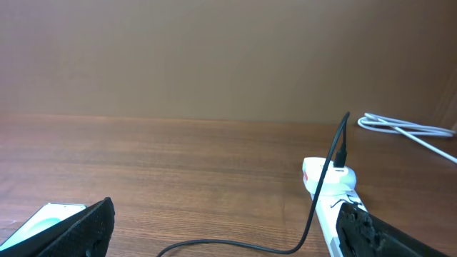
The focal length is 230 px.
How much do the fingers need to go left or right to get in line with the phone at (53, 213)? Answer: left 0.25 meters
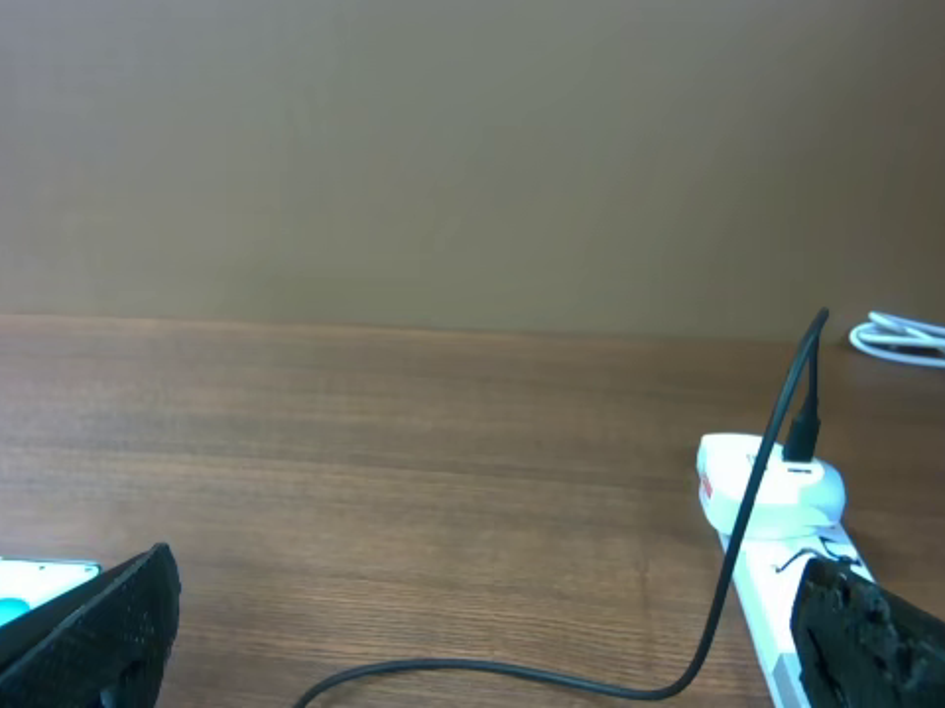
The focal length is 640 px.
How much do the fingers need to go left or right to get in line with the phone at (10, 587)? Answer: left 0.25 meters
